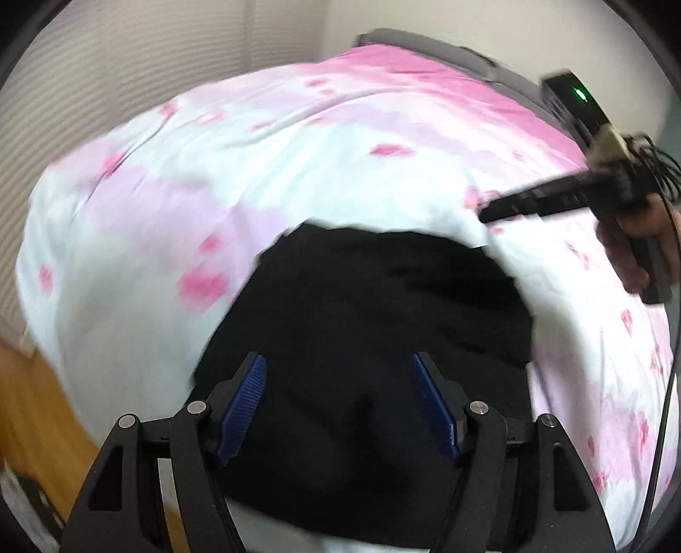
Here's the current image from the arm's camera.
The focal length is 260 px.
Q: At which pixel can you see the pink-flowered bedding, and how far away, in inches?
A: (213, 170), 12 inches
Q: Which sits further from the lens, the spot at (186, 349) or the spot at (114, 255)?
A: the spot at (114, 255)
Q: Distance of the spot at (294, 226) from the lens in inches? Round it.
A: 11 inches
